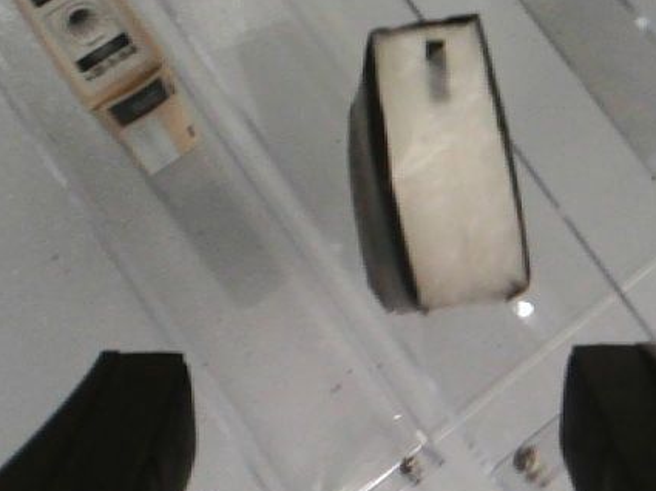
camera depth of point [493, 186] (centimeters)	14.2
point [87, 238]–point [493, 186] distance (centimeters)	18.8
shallower of point [266, 253] and point [449, 203]	point [449, 203]
camera depth of point [397, 162] (centimeters)	14.2
